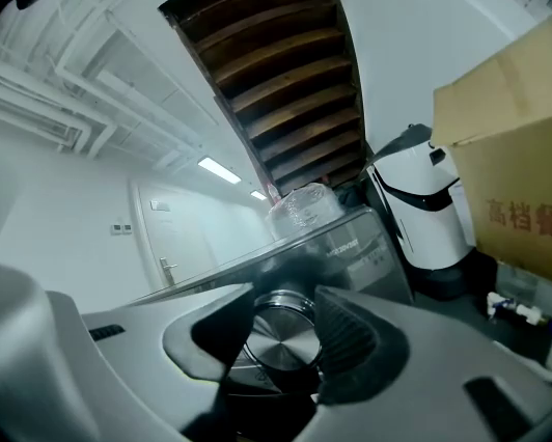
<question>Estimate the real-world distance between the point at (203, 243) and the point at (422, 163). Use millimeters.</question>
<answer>2538 mm</answer>
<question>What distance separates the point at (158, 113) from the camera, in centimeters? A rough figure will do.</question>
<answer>109 cm</answer>
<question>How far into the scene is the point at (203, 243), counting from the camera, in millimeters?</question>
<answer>2212 mm</answer>
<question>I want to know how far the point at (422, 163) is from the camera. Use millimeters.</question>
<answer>641 mm</answer>
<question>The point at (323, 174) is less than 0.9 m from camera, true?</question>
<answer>No</answer>
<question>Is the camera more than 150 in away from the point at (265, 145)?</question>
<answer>No</answer>
